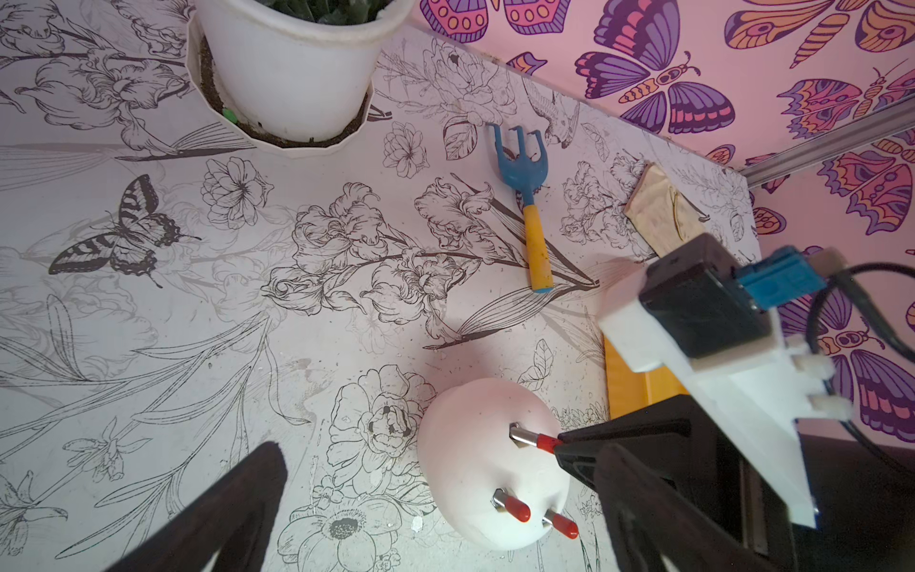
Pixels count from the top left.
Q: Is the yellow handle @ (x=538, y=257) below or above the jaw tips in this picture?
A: The yellow handle @ (x=538, y=257) appears above the jaw tips in the picture.
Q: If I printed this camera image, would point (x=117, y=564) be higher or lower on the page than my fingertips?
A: In the camera image, point (x=117, y=564) appears lower than the fingertips.
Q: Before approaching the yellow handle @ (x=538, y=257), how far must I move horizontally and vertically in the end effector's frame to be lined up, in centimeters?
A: Shift 11.6 centimeters right and 6.3 centimeters down.
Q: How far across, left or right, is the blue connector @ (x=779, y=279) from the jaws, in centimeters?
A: From here, 10.6 centimeters right.
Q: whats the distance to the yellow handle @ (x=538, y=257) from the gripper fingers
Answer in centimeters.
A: About 32.3 centimeters from the yellow handle @ (x=538, y=257).
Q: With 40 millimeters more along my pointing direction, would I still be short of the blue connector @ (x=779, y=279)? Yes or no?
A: no
